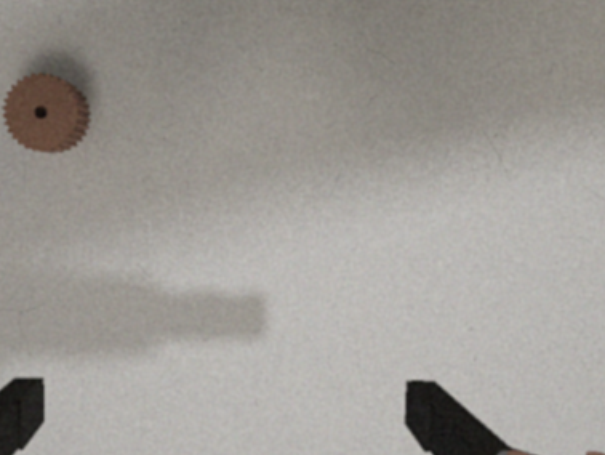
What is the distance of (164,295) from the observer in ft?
0.860

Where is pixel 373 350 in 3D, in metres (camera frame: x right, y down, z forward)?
(0.032, 0.057, 0.273)

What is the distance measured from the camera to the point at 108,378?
264 mm

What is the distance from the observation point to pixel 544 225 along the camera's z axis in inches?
10.76

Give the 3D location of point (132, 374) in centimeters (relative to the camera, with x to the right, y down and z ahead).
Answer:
(-8.1, 6.9, 26.4)

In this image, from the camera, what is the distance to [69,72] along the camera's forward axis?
0.816 feet

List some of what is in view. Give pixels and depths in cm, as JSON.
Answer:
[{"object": "gear", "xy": [60, 119], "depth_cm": 23.3}]

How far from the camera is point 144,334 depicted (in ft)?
0.863

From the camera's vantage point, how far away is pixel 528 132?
0.269 meters

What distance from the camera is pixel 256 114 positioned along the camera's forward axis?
0.845ft

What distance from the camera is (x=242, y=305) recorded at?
0.871 feet

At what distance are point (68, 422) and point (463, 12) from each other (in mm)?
262
